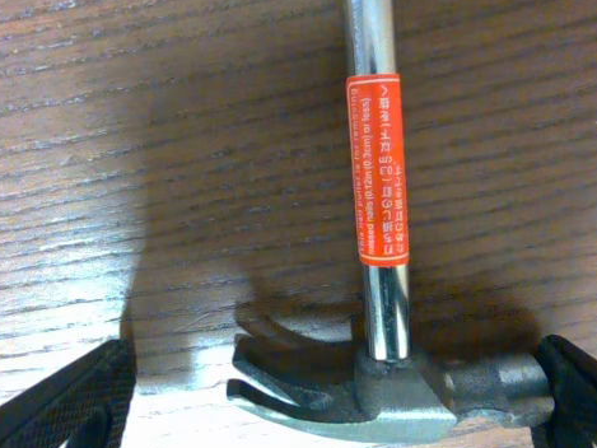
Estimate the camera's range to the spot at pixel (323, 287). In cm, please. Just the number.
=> 9.4
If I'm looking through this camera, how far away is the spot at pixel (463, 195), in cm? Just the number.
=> 9.0
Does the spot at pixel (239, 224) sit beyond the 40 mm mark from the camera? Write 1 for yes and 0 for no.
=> 1
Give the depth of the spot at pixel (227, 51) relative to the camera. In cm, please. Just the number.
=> 8.2
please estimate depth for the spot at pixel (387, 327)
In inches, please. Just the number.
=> 3.3
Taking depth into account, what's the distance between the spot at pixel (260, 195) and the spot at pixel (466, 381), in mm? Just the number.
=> 59
